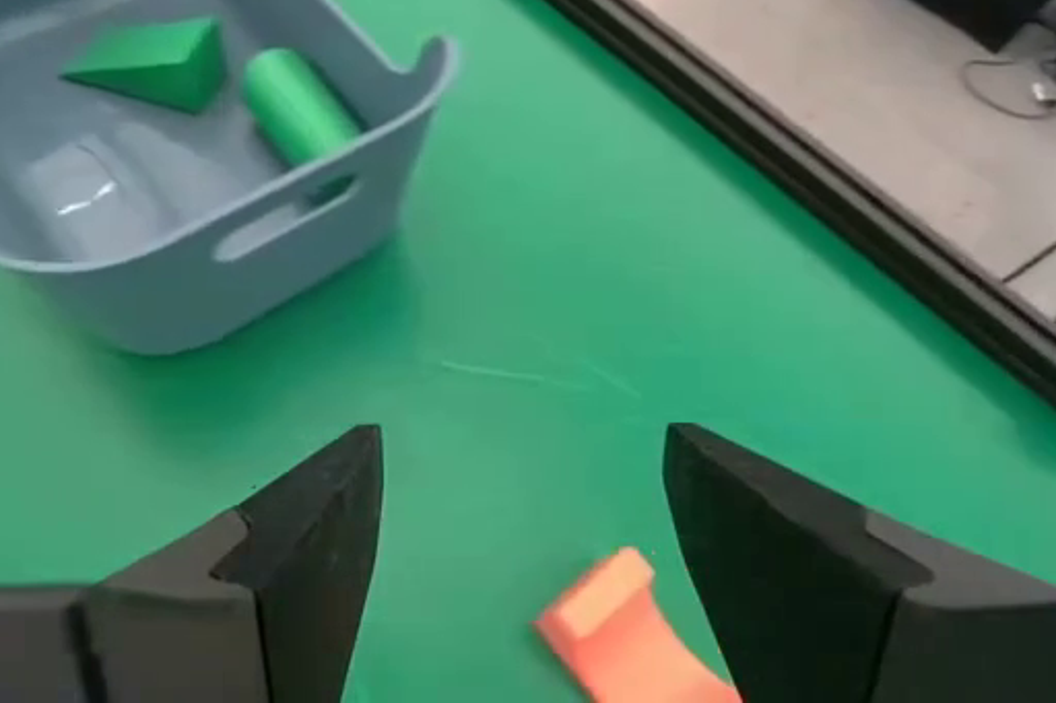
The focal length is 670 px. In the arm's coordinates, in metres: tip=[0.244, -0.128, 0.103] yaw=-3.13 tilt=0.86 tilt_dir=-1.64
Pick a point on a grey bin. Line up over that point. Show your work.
Grey bin: pixel (135, 201)
Where the gripper would land: (457, 558)
Gap right in the image ≈ -0.118 m
Gap up in the image ≈ 0.118 m
Image right, in the arm's axes = (cos(yaw), sin(yaw)) = (cos(-3.13), sin(-3.13)) = (-1.000, -0.012)
Image up, in the arm's axes = (-sin(yaw), cos(yaw)) = (0.012, -1.000)
Move = gap right * image right + gap up * image up = -0.118 * (-1.000, -0.012) + 0.118 * (0.012, -1.000) = (0.119, -0.117) m
New position = tip + move = (0.244, -0.128) + (0.119, -0.117) = (0.363, -0.245) m
Distance to move = sqrt(0.119^2 + (-0.117)^2) = 0.167 m
Lined up before moving (within 0.02 m)? 0.167 >= 0.02, so no
